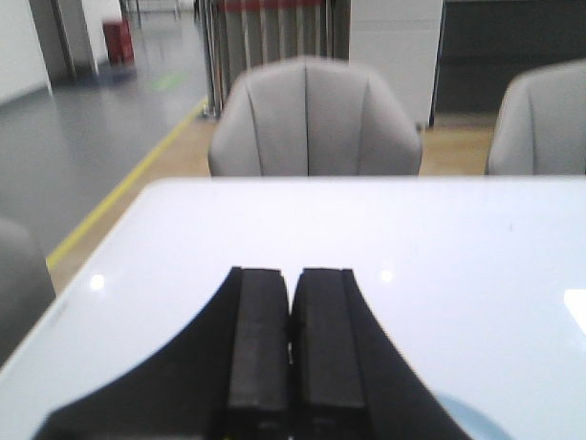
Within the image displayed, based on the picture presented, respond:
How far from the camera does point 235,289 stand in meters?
0.104

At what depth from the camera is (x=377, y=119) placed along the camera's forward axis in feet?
3.576

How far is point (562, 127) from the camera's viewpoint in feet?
3.296

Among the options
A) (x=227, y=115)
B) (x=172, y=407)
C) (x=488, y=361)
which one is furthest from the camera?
(x=227, y=115)

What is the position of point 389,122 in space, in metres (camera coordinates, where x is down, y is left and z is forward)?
(-0.224, -0.223, 1.074)

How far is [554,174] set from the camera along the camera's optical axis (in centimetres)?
102.5

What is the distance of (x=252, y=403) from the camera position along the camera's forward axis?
0.242ft

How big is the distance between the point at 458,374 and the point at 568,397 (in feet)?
0.323

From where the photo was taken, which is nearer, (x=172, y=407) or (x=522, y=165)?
(x=172, y=407)

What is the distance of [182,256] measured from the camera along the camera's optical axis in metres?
0.684

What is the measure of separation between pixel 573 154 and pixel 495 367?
0.727 m

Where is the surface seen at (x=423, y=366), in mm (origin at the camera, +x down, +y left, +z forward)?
(150, -133, 493)

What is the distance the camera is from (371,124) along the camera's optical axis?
3.604 feet

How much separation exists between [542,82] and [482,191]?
1.210 feet

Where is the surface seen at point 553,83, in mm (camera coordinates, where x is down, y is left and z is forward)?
(-294, -561, 1010)

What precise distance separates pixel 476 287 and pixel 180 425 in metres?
0.595

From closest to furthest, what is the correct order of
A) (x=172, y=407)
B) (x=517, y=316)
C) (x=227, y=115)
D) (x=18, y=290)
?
(x=172, y=407), (x=517, y=316), (x=18, y=290), (x=227, y=115)

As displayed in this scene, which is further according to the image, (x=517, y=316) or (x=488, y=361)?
(x=517, y=316)

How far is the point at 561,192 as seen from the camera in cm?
82.0

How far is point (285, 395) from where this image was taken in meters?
0.076

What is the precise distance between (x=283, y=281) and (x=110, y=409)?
4.9 cm

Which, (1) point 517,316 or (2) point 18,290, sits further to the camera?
(2) point 18,290

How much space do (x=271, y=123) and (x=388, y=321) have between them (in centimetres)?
69.0
